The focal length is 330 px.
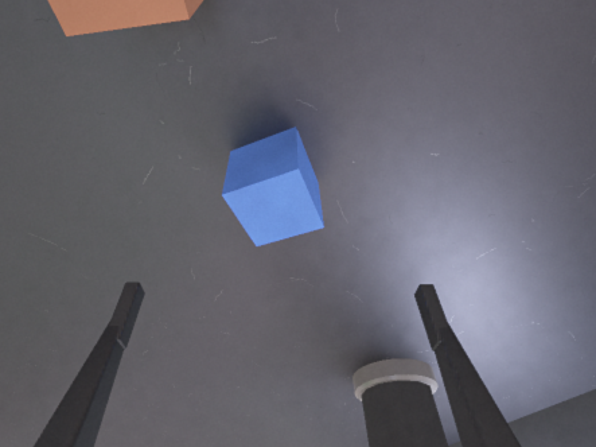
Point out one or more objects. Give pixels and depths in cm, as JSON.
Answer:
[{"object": "cube", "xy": [273, 189], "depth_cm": 14.7}]

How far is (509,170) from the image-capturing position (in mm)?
191

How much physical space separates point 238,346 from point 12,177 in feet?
0.75

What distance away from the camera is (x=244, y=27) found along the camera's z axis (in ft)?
0.45

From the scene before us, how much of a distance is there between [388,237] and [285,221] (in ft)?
0.30

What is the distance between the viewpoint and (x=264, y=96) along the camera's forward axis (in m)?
0.16

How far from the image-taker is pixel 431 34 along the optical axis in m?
0.14

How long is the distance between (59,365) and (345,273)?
32.9 centimetres

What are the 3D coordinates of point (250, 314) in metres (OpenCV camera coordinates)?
(-0.041, 0.080, 0.283)

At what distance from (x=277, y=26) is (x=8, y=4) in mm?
104

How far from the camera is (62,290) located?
25.2cm

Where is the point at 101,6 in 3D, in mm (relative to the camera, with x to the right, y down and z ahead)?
(-55, -60, 94)

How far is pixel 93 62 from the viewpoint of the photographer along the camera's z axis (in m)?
0.14

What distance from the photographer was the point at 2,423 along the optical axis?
47.4 centimetres

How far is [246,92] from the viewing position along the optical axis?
15.5 cm
